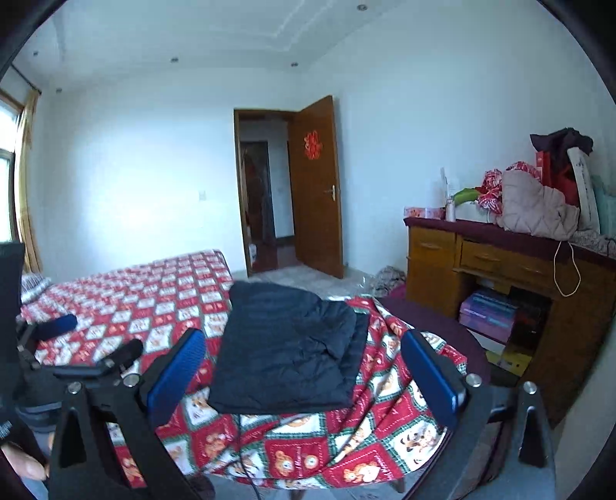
(1) Find the real distance, not the image one, between the surface at 344,176 and the surface at 284,113. [inches] Leave out the unit.
Solution: 48.4
(2) How far into the scene is the surface at 344,176, counting from the camera, in inches? Leave out the unit.
Solution: 88.5
(3) How far back from the surface at 161,300 is the surface at 172,175 along the optical axis, in inches? Leave out the unit.
Solution: 50.2
(4) Using depth, how far is the surface at 172,175 from the surface at 473,319, in inches? Leave out the unit.
Solution: 110.5
(5) am i right that the surface at 284,113 is further from camera than the surface at 473,319
Write 1 for yes and 0 for no.
Solution: 1
(6) Of the surface at 413,322 and the surface at 426,370, which is a longer way from the camera?
Solution: surface at 413,322
(7) distance the surface at 413,322 and the surface at 426,370
[inches] Leave out the unit.
Solution: 26.0
